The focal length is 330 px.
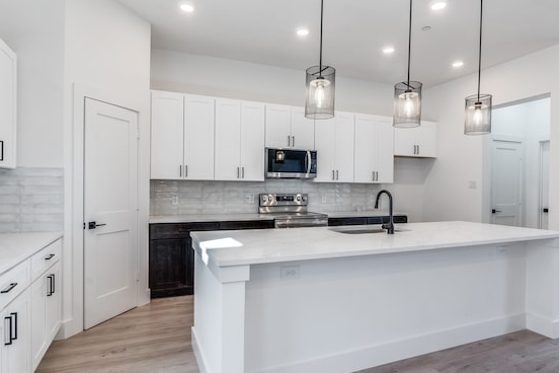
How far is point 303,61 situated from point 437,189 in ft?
10.4

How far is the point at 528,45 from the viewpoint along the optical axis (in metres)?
4.03

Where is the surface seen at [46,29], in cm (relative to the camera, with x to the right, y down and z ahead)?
(-191, -128, 270)

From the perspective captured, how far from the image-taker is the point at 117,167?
3.23m

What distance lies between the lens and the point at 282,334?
2.07 m

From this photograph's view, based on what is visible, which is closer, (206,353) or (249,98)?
(206,353)

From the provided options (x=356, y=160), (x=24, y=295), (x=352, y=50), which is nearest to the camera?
(x=24, y=295)

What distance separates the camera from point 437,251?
2567mm

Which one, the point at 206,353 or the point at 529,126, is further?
the point at 529,126

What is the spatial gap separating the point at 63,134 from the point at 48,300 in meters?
1.31

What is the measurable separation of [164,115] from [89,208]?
1.51 metres

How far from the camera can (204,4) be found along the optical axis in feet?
10.7

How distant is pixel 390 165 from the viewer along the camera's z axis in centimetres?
539

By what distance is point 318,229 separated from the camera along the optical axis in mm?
2829

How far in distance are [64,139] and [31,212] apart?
25.3 inches

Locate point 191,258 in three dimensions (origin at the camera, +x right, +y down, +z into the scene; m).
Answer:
(-1.01, 0.83, 3.82)

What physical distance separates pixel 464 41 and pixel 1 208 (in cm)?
500

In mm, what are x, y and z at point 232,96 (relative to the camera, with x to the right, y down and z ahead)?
(-667, -1272, 4693)

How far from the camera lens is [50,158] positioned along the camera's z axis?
2.72 m

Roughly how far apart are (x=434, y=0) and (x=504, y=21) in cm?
98

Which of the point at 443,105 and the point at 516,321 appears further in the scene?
the point at 443,105

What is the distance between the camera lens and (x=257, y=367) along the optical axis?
2.02m

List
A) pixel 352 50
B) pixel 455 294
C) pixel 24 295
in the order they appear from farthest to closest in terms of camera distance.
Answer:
pixel 352 50
pixel 455 294
pixel 24 295
